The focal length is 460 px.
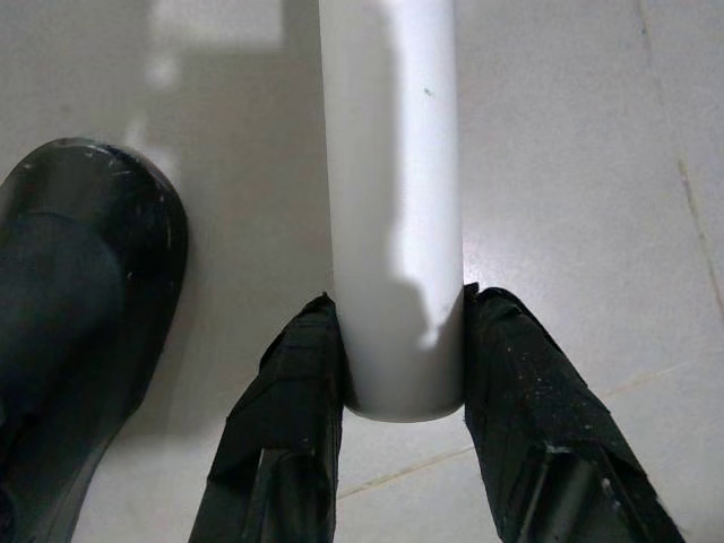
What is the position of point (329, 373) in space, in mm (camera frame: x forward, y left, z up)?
(74, 5, -17)

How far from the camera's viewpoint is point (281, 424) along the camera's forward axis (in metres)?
0.065

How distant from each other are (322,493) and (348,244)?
1.65 inches

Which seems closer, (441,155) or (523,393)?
(523,393)

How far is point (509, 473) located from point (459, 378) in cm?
2.2

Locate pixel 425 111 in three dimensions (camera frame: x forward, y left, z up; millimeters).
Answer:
(84, -11, 28)

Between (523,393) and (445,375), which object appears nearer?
(523,393)

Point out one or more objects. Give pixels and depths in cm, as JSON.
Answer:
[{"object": "smooth white cylindrical table leg", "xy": [390, 204], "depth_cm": 8.2}]

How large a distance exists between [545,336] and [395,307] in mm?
25

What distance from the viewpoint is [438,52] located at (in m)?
0.085

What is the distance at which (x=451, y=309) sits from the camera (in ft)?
0.281

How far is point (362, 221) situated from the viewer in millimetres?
84

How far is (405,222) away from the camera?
0.082 meters

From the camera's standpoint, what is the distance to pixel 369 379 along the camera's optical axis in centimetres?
8.5

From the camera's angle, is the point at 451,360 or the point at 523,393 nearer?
the point at 523,393

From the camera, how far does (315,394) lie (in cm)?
6.8

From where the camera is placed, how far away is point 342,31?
0.084 meters
